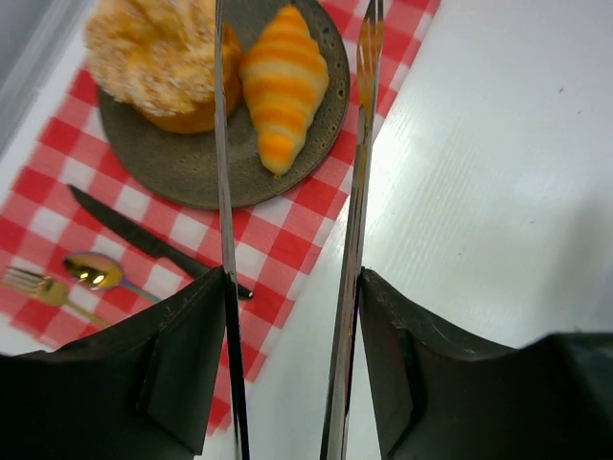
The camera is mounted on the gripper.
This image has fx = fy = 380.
Question: How far do the fingertips need to slide left or right to match up with the red-checked cloth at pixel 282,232?
Answer: 1.9cm left

Question: In this picture, how far from the camera is the gold spoon at pixel 97,270?
Answer: 35.3cm

Question: Where's the gold spoon at pixel 97,270 relative to the claw, left or right?
Answer: left

Question: Lateral shift needed to align the end effector with the speckled round plate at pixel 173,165?
Answer: 12.4cm left

